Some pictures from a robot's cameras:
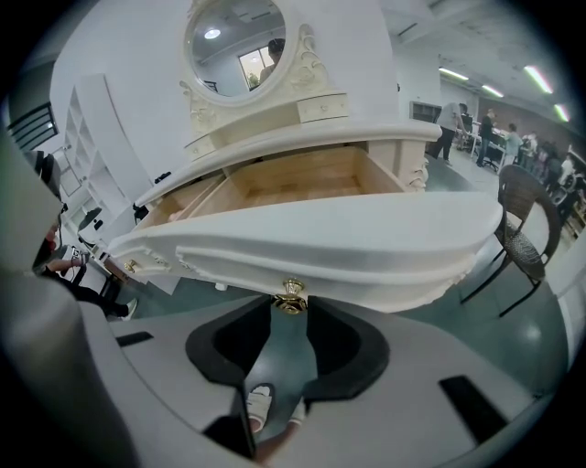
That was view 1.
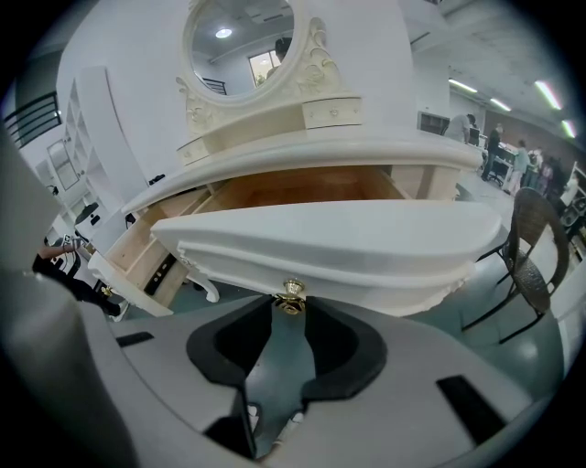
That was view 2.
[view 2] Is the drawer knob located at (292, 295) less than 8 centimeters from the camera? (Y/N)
N.

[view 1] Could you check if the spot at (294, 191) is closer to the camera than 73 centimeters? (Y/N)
Y.

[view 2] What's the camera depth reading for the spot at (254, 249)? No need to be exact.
It's roughly 12 centimeters from the lens.

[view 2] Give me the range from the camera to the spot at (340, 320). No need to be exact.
Roughly 7 centimeters.

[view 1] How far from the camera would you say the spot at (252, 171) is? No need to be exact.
35 centimeters from the camera.

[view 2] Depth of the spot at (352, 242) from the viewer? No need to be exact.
Around 9 centimeters.

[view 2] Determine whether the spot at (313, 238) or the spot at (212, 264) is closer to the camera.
I'd say the spot at (313, 238).

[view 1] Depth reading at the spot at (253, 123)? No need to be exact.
49 centimeters or so.

